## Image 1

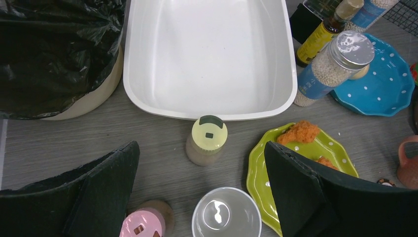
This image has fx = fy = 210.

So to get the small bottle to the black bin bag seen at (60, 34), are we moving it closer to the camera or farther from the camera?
closer
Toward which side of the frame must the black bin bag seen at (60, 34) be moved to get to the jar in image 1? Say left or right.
right
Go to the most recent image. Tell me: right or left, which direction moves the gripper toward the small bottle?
right
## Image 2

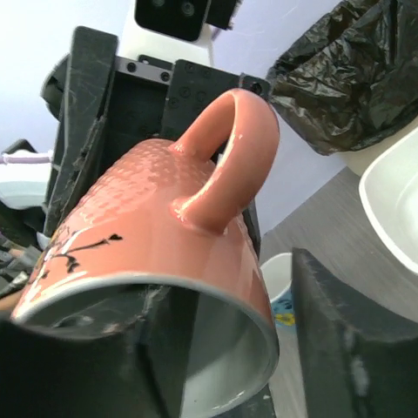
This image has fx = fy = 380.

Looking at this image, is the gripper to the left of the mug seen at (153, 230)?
nope
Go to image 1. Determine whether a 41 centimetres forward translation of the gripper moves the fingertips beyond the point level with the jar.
yep
